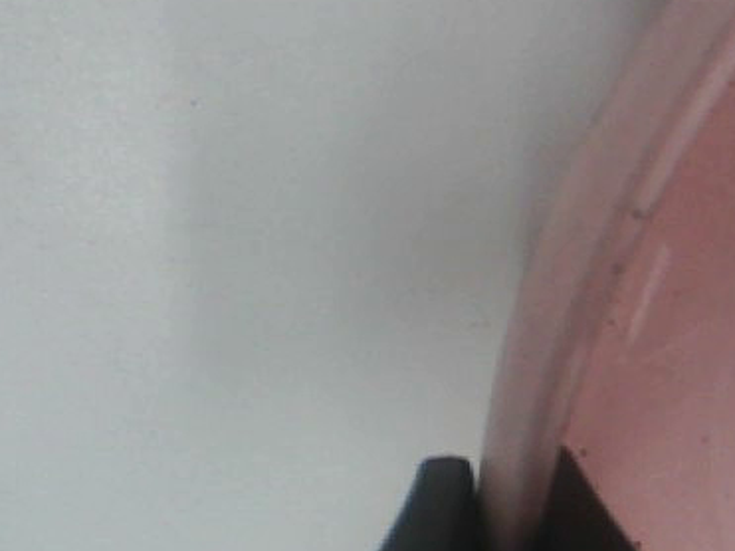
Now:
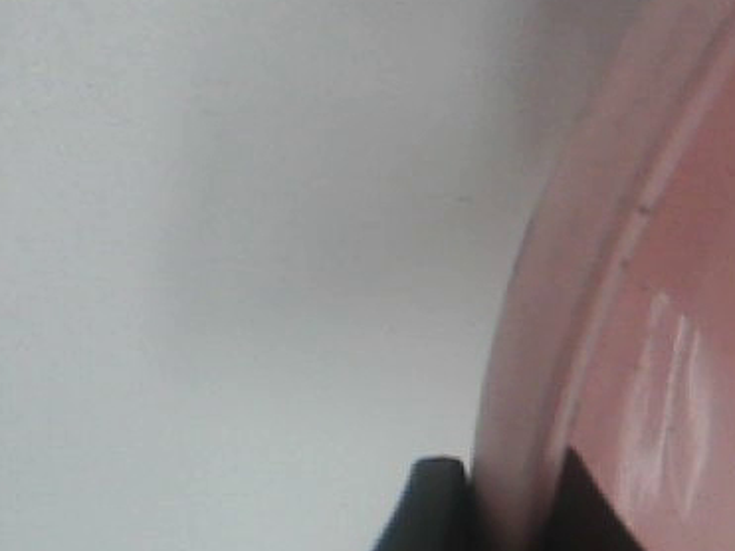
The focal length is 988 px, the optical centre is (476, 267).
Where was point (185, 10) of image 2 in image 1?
[138, 154]
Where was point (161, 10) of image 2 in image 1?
[112, 157]
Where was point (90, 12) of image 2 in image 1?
[34, 169]
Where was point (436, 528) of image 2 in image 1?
on the gripper
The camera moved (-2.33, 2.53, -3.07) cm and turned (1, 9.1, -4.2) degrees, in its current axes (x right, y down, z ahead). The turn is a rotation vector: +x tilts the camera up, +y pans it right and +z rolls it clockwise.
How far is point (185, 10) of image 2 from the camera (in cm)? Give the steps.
Match in image 1: (138, 154)
Lens distortion: small
Without the rotation = (138, 154) rotated by (-1, -9.1, 4.2) degrees = (-38, 132)
Parallax in x = -38 - 185 = -223 px
Pixels from centre = -38 - 476 = -514 px
Depth = (focal length * move right - pixels from centre * move ahead) / parallax = (988 * (-2.33) - (-514) * (-3.07)) / (-223) = (-2302.04 - 1577.98) / (-223) = -3880.02 / (-223) = 17.4 cm
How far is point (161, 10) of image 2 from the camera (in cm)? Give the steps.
Match in image 1: (112, 157)
Lens distortion: small
Without the rotation = (112, 157) rotated by (-1, -9.1, 4.2) degrees = (-68, 133)
Parallax in x = -68 - 161 = -229 px
Pixels from centre = -68 - 476 = -544 px
Depth = (focal length * move right - pixels from centre * move ahead) / parallax = (988 * (-2.33) - (-544) * (-3.07)) / (-229) = (-2302.04 - 1670.08) / (-229) = -3972.12 / (-229) = 17.3 cm
